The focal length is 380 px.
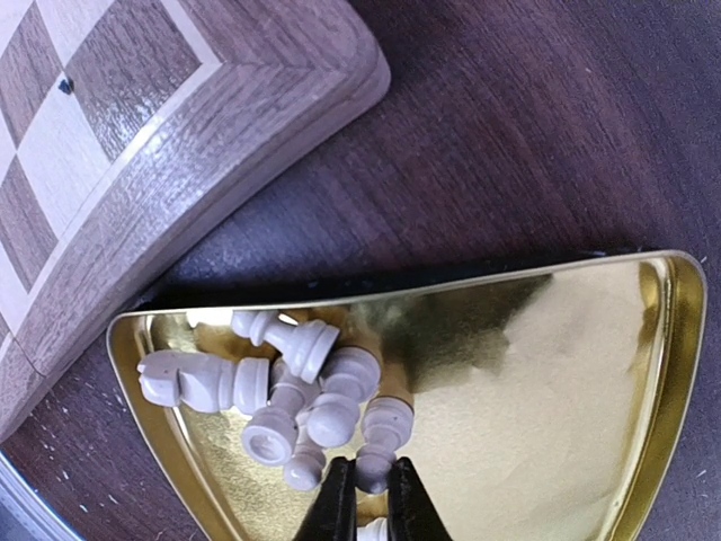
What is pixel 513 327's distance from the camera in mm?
96

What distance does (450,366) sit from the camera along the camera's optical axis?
101mm

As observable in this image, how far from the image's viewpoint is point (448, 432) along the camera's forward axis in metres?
0.108

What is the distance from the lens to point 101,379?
12.4 cm

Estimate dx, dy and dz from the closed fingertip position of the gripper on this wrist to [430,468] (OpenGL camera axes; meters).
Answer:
(0.020, -0.011, -0.021)

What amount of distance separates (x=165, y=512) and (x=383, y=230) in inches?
7.00

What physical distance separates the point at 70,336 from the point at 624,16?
6.92 inches

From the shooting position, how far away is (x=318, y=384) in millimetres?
98

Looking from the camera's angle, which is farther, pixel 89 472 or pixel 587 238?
pixel 89 472

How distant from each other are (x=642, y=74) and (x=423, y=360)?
0.099 meters

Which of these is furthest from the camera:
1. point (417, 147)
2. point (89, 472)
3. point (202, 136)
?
point (89, 472)

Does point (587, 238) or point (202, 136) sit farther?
point (587, 238)

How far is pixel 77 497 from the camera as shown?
16.5 centimetres

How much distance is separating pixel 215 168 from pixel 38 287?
0.074m

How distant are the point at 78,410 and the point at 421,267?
0.167m

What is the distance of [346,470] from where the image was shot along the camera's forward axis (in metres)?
0.083

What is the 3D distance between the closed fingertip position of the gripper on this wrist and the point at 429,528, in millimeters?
34

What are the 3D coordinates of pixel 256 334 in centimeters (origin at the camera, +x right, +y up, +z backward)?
(-2.8, -1.7, -9.3)

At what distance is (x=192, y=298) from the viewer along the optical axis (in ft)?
0.344

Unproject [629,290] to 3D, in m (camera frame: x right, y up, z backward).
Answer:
(0.072, -0.006, -0.088)

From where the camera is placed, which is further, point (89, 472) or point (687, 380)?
point (89, 472)

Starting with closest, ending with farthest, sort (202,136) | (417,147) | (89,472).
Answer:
1. (202,136)
2. (417,147)
3. (89,472)

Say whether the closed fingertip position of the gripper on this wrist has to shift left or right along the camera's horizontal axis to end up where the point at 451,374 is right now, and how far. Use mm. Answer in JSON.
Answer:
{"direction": "right", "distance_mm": 22}

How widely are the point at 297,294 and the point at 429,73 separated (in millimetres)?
63

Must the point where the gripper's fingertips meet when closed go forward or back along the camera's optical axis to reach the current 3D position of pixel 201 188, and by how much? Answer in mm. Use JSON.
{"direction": "back", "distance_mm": 27}

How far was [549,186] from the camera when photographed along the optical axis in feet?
0.283

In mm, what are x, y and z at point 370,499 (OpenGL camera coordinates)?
(1, -84, -122)
